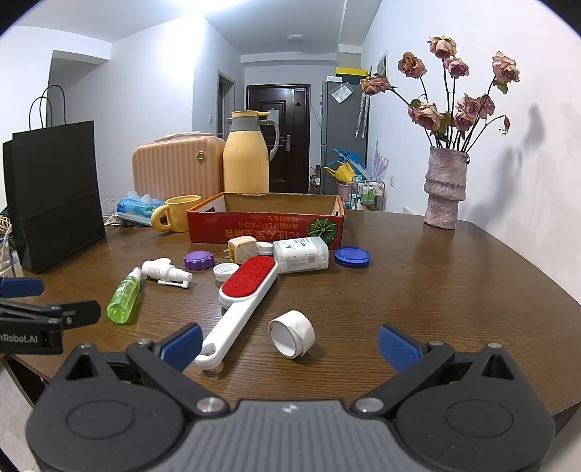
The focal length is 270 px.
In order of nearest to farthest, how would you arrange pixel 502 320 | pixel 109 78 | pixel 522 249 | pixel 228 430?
pixel 228 430
pixel 502 320
pixel 522 249
pixel 109 78

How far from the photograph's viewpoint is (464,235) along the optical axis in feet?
2.206

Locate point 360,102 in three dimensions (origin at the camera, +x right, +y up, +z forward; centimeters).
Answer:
(81.6, 189.9, 274.5)

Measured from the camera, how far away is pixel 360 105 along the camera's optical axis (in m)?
2.758

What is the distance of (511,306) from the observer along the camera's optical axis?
0.334 metres

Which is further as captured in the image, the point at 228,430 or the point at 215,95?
the point at 215,95

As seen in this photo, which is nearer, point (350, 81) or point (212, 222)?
point (212, 222)

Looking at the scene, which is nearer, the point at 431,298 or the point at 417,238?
the point at 431,298

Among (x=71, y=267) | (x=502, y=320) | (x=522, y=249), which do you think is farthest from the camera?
(x=522, y=249)

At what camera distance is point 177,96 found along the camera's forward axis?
2438mm

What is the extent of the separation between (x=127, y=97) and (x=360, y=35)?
10.091 ft

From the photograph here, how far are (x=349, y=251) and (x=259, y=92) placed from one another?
15.991ft

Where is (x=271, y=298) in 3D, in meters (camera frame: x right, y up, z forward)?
(-0.027, -0.050, 0.372)

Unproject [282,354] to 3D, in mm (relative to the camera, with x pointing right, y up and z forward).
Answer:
(-9, -96, 270)

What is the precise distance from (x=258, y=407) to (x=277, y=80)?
204.70 inches

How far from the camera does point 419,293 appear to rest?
15.09 inches

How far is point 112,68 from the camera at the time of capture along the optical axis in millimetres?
2250

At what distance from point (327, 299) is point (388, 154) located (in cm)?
209.7

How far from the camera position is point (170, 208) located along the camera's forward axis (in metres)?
0.609

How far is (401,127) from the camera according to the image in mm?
1668

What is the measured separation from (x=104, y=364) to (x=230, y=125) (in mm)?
4555

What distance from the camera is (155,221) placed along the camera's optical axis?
1.936ft

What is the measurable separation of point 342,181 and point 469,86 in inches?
83.19
